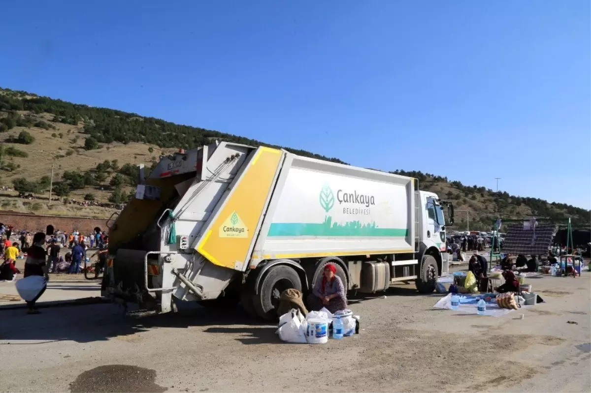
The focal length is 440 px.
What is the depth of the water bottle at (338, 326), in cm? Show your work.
Opposite edges: (338, 315), (338, 339)
True size ≈ 35.5 cm
Size in the image = 339 - 315 = 24 px
Distance = focal length * true size / size in the image = 440 * 35.5 / 24 = 650.8 cm
